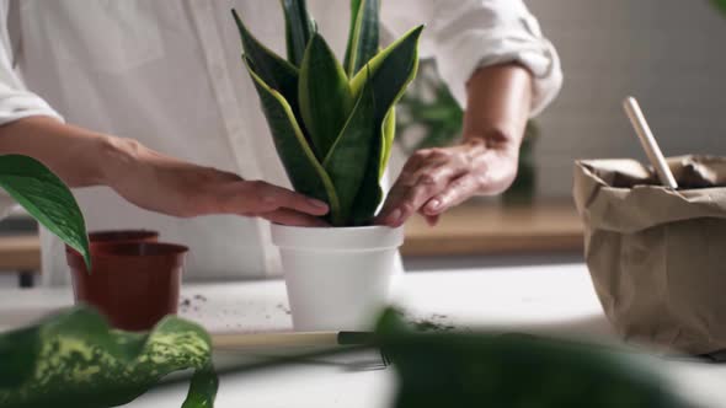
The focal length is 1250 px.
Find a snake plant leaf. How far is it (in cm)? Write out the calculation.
Location: (385, 97)
Edges: (361, 223), (410, 31)
Size in pixels = √((410 - 361)² + (223 - 31)²) = 198 px
Actual size ≈ 17.2 cm
Depth = focal length × actual size / size in pixels = 1250 × 17.2 / 198 = 108.6 cm
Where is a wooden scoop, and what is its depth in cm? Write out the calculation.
Location: (649, 143)
Edges: (626, 97), (672, 188)
Size in pixels = √((672 - 626)² + (188 - 97)²) = 102 px
Actual size ≈ 9.0 cm
Depth = focal length × actual size / size in pixels = 1250 × 9.0 / 102 = 110.3 cm
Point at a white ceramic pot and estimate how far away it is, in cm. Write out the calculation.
Location: (337, 274)
Edges: (286, 282), (396, 264)
Size in pixels = √((396 - 286)² + (282 - 264)²) = 111 px
Actual size ≈ 9.8 cm
Depth = focal length × actual size / size in pixels = 1250 × 9.8 / 111 = 110.4 cm
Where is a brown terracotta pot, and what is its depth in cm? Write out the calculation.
Location: (129, 282)
Edges: (73, 280), (180, 283)
Size in pixels = √((180 - 73)² + (283 - 280)²) = 107 px
Actual size ≈ 9.4 cm
Depth = focal length × actual size / size in pixels = 1250 × 9.4 / 107 = 109.8 cm
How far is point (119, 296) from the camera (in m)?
1.085
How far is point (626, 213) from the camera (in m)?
1.034
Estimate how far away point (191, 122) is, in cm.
159.6
